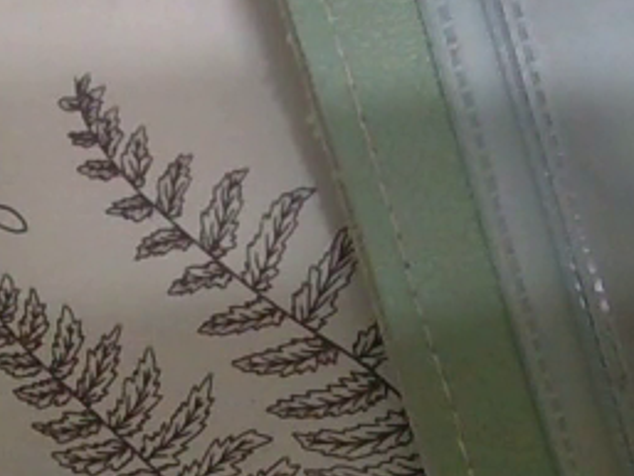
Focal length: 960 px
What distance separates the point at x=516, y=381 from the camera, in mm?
96 mm

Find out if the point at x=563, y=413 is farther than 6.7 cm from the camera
yes

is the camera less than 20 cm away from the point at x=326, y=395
yes

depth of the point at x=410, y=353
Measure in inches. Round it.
4 in

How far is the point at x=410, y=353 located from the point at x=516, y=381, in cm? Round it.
1 cm

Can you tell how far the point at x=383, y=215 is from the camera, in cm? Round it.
9 cm

